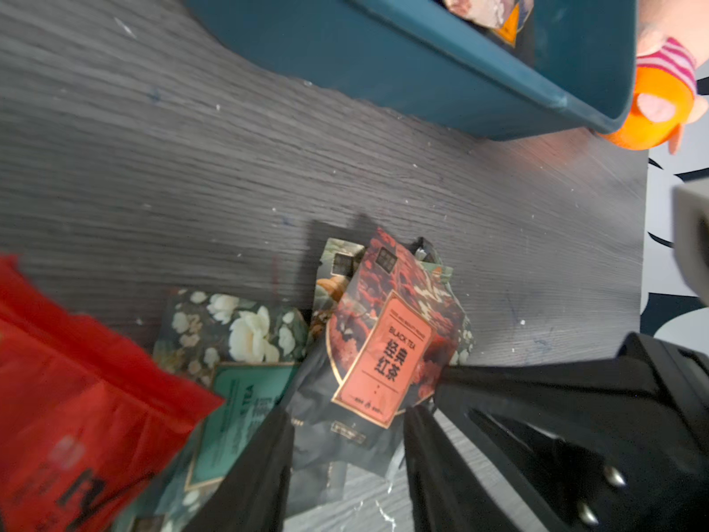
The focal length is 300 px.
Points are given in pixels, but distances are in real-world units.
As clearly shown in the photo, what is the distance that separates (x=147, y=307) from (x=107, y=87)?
2.42 inches

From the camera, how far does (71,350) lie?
60 millimetres

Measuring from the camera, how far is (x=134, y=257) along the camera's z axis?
0.087 meters

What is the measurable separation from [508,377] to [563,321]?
8.57 inches

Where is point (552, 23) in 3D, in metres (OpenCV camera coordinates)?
(0.130, -0.150, 0.198)

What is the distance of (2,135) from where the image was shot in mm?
69

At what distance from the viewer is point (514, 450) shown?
5.16 inches

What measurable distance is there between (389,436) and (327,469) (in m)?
0.030

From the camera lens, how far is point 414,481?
0.292 ft

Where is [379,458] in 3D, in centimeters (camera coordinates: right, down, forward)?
(1.1, 8.1, 13.7)

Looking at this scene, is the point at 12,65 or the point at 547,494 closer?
the point at 12,65

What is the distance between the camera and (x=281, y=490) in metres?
0.085

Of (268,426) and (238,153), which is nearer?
(268,426)

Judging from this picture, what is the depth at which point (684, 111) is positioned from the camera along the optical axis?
27.2cm

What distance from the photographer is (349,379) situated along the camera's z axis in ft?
0.389

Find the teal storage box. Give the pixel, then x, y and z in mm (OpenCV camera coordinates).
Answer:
[393,68], at (13, -61, 98)

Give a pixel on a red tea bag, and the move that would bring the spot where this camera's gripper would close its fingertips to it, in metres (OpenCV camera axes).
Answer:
(25, 391), offset (-0.062, -0.024, -0.039)

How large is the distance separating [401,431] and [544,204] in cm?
22.0

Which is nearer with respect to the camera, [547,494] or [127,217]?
[127,217]

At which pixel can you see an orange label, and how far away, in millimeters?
(384, 354), 127 millimeters
